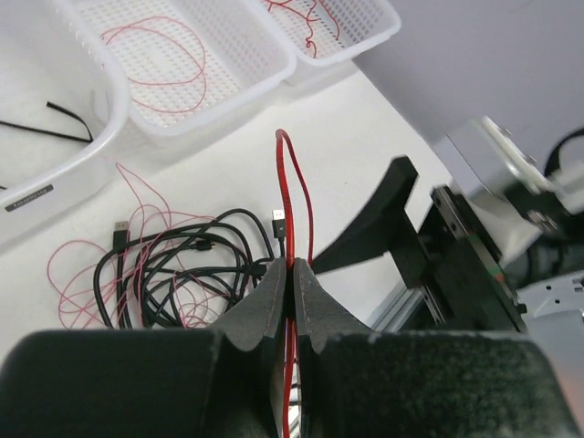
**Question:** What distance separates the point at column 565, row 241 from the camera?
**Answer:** 8.9 inches

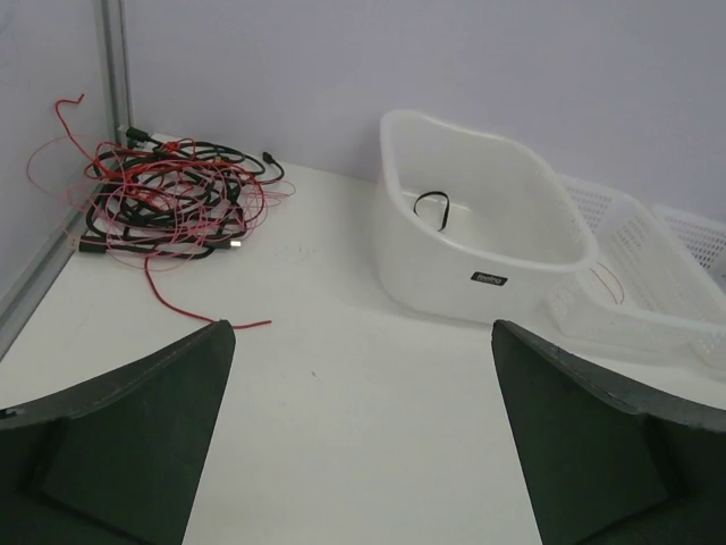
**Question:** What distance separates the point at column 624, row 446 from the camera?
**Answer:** 2.9 inches

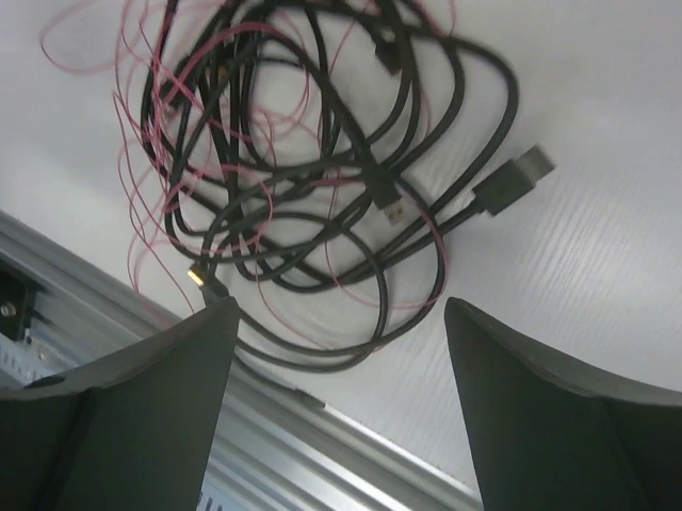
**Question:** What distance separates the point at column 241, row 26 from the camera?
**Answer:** 11.1 inches

